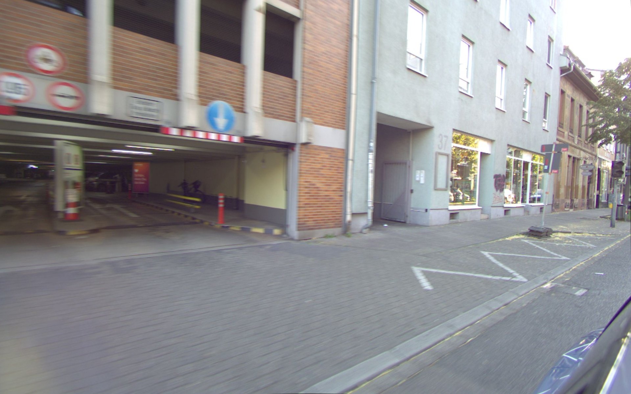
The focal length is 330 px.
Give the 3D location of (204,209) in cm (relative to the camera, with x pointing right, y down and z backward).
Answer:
(-391, 58, -1195)

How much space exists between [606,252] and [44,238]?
42.6 feet

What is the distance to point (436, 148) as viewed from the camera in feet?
35.3

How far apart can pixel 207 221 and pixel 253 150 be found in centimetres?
250

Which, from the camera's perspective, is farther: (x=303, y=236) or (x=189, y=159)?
(x=189, y=159)

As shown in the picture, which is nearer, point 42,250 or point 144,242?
point 42,250

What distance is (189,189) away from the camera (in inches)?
583

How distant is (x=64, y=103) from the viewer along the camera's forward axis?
465 cm

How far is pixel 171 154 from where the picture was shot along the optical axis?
49.2 ft

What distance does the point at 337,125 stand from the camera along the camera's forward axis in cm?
807

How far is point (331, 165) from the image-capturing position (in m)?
7.99

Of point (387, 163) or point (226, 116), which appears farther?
point (387, 163)

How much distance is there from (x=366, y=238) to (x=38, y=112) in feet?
21.7

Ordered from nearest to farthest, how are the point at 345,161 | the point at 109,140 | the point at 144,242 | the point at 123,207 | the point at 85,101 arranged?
the point at 85,101, the point at 144,242, the point at 345,161, the point at 109,140, the point at 123,207

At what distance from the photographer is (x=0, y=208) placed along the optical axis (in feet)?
37.4

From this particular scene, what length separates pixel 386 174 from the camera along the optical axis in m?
12.1

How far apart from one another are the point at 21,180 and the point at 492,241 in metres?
16.4

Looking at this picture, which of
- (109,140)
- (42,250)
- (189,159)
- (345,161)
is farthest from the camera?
(189,159)

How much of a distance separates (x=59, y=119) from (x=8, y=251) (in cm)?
222

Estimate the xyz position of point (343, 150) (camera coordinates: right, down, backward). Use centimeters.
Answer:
(83, -105, -823)

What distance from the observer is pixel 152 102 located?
541 centimetres

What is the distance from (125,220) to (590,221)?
19.8 meters

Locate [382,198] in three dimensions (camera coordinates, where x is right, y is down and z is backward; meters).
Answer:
(2.69, 0.20, -12.31)
